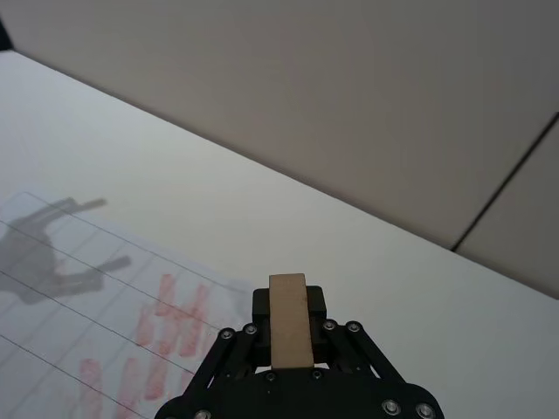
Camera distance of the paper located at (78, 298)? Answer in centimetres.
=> Roughly 29 cm
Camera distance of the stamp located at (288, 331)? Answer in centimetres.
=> Roughly 14 cm
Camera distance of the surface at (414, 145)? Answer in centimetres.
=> Roughly 33 cm
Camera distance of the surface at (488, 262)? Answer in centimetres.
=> Roughly 37 cm
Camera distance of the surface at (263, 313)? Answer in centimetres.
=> Roughly 15 cm
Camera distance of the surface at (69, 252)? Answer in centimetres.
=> Roughly 31 cm
